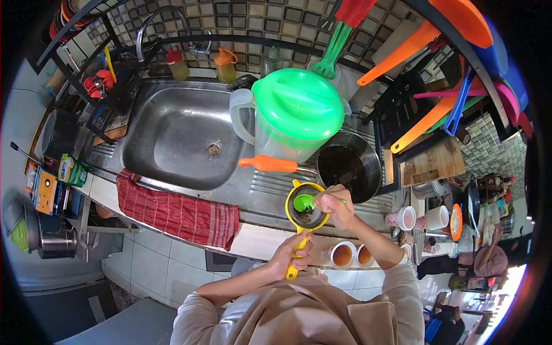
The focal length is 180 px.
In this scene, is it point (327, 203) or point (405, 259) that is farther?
point (405, 259)

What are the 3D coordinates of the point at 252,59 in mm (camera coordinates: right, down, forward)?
(-57, -403, 504)

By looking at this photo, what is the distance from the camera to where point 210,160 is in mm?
621

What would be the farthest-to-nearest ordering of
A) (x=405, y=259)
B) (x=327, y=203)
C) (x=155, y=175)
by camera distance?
(x=155, y=175)
(x=405, y=259)
(x=327, y=203)

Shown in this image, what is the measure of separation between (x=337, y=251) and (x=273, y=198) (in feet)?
0.77

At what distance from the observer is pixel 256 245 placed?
1.404 feet

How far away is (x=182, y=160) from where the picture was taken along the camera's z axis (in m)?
0.60

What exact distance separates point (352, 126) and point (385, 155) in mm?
187

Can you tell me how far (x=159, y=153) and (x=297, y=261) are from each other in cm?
62.0

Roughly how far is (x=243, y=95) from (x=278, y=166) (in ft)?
0.47

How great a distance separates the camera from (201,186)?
0.59m

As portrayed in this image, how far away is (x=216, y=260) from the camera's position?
1202mm

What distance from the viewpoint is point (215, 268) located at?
115.0 centimetres

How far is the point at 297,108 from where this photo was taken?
0.28 meters

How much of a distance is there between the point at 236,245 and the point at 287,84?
1.264ft

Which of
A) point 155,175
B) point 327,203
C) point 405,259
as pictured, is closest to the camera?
point 327,203

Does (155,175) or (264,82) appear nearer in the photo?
(264,82)

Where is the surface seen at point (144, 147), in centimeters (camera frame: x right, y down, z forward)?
(-50.0, -12.3, 57.1)

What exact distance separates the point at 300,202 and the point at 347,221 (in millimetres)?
163

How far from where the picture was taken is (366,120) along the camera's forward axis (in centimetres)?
57.7

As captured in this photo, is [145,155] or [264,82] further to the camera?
[145,155]

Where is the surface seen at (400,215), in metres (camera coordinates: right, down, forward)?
(0.383, 0.109, 0.404)

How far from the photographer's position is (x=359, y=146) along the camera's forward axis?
468 mm
